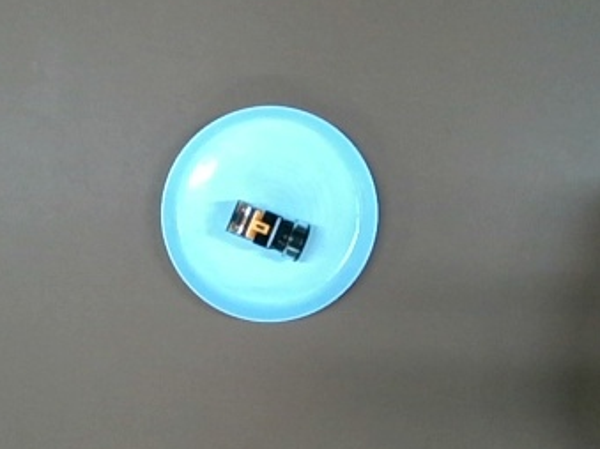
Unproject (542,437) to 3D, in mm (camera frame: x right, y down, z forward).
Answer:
(213, 189, 625)

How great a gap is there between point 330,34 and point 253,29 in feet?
0.218

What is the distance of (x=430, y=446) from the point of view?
2.037 feet

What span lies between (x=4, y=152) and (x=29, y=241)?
8.3 centimetres

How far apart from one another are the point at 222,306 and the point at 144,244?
0.295 feet

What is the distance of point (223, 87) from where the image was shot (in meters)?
0.603

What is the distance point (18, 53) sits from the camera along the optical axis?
593 millimetres

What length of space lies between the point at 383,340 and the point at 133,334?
22.3 cm

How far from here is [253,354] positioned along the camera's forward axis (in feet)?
2.003

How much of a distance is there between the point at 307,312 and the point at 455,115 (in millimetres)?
214

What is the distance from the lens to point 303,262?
1.985ft

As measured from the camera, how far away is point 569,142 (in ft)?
2.033

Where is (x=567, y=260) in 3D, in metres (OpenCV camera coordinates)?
(0.231, 0.032, 0.622)

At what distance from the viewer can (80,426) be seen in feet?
1.981

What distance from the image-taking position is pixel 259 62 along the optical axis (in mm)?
604

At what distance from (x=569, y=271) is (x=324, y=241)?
8.47 inches

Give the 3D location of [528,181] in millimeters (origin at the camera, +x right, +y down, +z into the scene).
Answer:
(196, -37, 619)

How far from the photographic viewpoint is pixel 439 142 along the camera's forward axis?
2.015 feet
